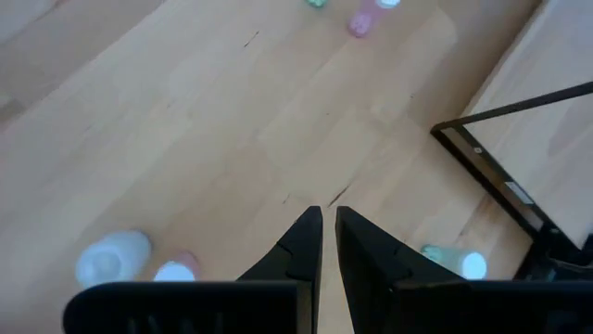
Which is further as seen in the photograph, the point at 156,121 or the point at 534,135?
the point at 534,135

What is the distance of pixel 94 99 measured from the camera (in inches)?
9.74

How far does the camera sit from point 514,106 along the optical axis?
0.774ft

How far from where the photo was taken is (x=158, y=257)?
0.251 meters

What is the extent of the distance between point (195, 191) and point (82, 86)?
0.412 feet

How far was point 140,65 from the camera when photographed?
259mm

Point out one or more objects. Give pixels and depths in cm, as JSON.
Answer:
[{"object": "white bottle", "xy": [114, 257], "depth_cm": 19.0}]

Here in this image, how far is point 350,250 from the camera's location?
79 millimetres

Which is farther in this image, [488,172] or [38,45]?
[488,172]

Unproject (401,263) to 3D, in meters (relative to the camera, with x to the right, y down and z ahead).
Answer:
(0.022, 0.020, 0.064)

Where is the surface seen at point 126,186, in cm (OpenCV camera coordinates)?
(-14.4, 1.4, 24.9)

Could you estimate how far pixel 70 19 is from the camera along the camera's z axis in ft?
0.811

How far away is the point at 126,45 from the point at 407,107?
28.2 centimetres

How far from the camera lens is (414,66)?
33.8 centimetres

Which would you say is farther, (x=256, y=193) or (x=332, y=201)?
(x=332, y=201)

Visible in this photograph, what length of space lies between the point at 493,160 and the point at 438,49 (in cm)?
14.4

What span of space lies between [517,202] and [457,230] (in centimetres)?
7.3

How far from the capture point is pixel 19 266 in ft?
0.737
